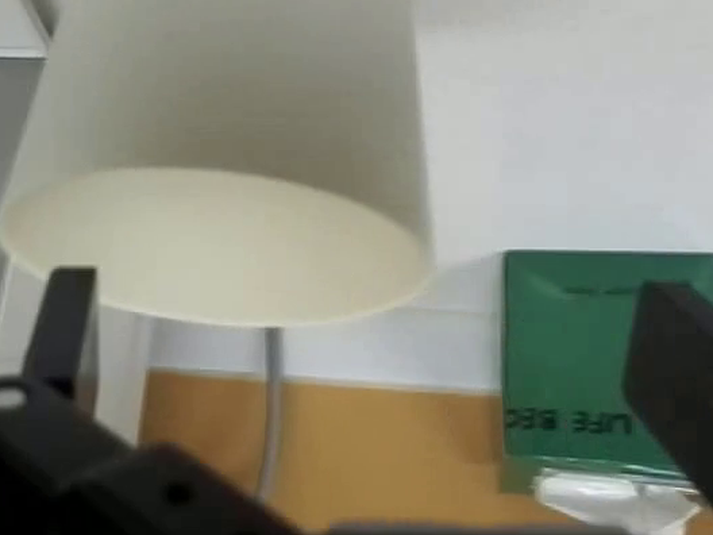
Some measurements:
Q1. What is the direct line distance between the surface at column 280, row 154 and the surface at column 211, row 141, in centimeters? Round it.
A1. I'd say 1 centimeter.

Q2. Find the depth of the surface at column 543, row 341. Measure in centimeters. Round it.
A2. The surface at column 543, row 341 sits about 57 centimeters away.

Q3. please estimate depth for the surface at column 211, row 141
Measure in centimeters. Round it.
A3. 16 centimeters.

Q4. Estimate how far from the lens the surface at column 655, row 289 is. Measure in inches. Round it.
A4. Estimated at 6 inches.

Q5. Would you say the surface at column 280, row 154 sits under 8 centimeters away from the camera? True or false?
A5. false

